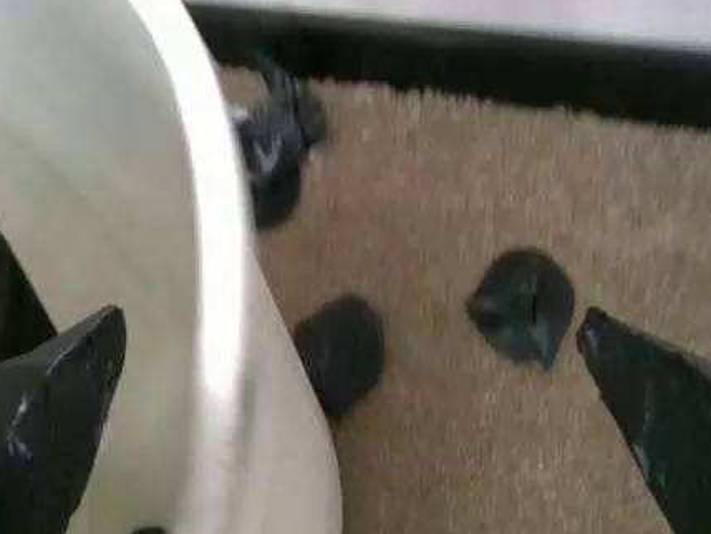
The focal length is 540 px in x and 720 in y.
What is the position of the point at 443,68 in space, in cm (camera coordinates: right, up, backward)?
(6.4, 11.0, -41.9)

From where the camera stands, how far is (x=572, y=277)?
395 millimetres

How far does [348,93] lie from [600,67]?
190 millimetres

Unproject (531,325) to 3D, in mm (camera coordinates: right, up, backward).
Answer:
(121, -31, -389)

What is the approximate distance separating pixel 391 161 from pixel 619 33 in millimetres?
168

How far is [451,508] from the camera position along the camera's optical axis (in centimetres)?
35.7

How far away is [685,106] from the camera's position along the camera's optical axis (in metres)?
0.383

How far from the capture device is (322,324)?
41.5 centimetres

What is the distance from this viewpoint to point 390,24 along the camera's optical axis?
401 millimetres

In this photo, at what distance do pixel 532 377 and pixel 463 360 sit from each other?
46 millimetres

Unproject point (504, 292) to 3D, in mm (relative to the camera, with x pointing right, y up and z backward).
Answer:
(106, -14, -400)

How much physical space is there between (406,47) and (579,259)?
6.63 inches

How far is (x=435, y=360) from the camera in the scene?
1.288ft

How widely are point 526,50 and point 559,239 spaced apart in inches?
4.01

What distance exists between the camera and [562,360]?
37.8cm

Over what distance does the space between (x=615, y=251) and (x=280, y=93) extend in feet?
0.914

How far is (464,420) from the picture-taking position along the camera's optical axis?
37.5cm

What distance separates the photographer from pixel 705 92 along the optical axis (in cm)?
36.9
